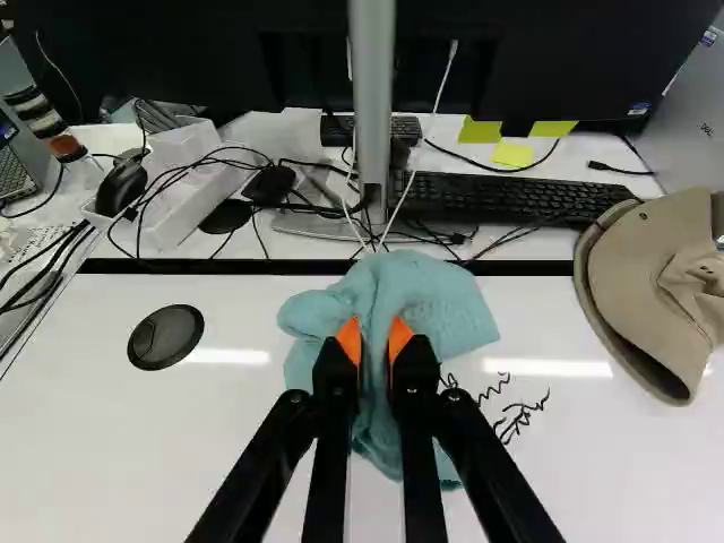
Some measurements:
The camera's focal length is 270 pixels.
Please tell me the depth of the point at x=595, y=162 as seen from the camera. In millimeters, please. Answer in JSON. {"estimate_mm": 538}
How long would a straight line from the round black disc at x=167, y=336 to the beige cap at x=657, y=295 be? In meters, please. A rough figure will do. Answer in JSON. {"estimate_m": 0.64}
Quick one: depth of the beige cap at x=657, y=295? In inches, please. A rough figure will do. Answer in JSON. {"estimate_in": 14}
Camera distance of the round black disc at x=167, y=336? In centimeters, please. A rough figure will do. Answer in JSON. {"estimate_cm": 34}
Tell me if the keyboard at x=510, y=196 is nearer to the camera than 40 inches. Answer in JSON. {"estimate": true}
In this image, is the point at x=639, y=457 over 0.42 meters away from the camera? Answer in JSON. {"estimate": false}
